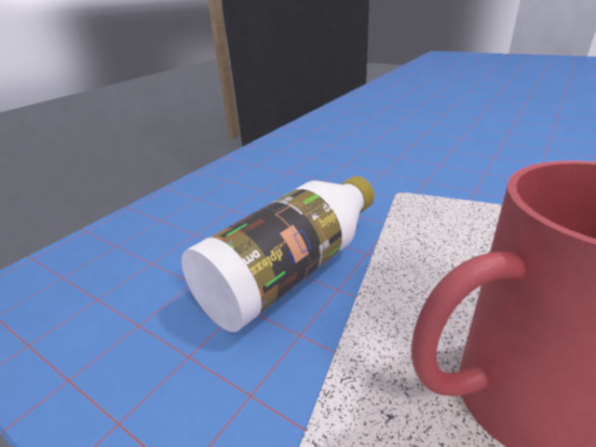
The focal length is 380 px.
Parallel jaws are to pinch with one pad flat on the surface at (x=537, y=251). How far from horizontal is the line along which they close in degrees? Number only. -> 0
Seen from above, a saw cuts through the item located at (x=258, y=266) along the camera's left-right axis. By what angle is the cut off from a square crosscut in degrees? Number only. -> 44
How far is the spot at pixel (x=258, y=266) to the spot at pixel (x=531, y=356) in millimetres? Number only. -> 138
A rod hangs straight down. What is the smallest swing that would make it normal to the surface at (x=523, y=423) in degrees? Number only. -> 90
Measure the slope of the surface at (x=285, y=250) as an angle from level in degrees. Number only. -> 55
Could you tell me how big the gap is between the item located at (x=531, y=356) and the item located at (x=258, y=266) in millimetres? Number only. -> 95
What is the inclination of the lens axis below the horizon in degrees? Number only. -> 32
